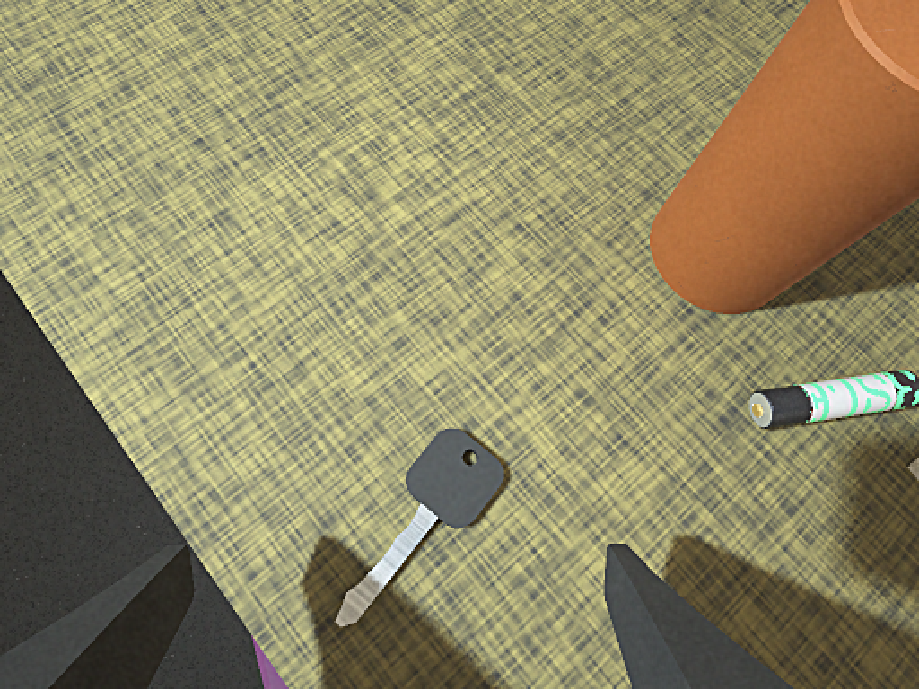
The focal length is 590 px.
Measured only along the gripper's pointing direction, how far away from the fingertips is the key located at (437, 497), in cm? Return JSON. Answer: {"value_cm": 3.5}
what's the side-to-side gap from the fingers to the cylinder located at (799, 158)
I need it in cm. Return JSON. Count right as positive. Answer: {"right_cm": 7.8}
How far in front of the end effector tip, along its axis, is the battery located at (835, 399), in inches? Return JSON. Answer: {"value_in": 1.8}
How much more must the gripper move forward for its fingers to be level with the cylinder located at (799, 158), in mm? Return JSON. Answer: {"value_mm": 20}
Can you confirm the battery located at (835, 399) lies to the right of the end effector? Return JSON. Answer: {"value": true}
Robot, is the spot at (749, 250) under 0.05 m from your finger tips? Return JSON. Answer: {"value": false}
